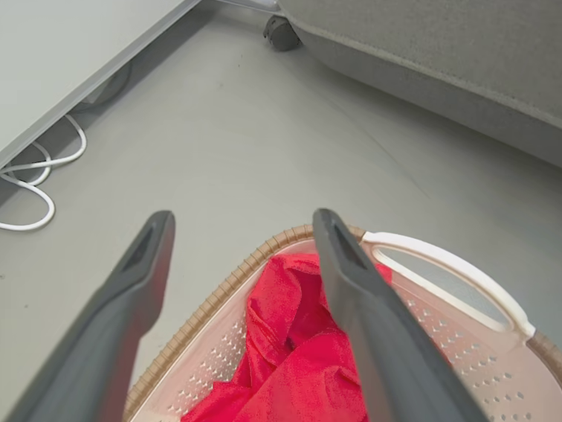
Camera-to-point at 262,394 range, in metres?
About 0.273 meters.
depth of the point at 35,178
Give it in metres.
About 0.537 meters.
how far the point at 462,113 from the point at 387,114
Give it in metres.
About 0.123 meters.
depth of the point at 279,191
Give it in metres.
About 0.488 meters.
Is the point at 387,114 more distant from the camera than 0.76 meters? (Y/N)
N.
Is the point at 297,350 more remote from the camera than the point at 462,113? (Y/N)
N.
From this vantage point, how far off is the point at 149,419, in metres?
About 0.251 meters.
